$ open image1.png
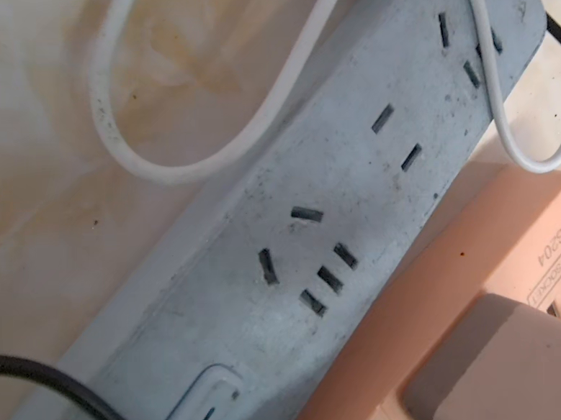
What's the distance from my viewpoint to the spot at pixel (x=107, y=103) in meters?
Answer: 0.105
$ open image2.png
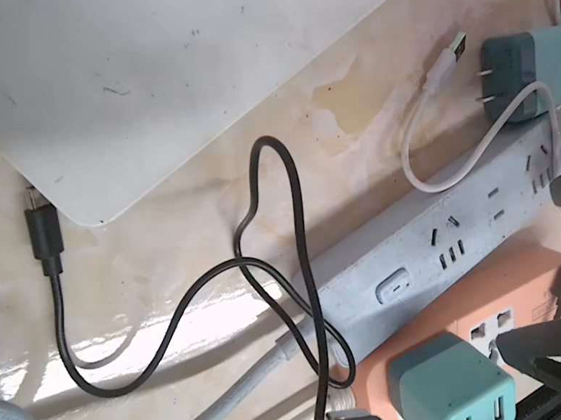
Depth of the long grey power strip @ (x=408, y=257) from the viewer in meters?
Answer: 0.218
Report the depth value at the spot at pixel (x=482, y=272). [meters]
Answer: 0.251
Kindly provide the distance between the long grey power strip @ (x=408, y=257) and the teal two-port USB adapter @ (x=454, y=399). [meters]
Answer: 0.062
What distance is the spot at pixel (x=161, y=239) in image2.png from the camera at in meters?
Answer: 0.203
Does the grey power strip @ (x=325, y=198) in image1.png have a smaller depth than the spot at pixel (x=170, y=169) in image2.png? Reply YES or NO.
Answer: YES
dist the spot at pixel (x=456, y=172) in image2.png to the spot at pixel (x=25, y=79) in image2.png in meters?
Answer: 0.176
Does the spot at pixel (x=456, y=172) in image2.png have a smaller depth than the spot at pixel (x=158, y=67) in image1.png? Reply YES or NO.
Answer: NO
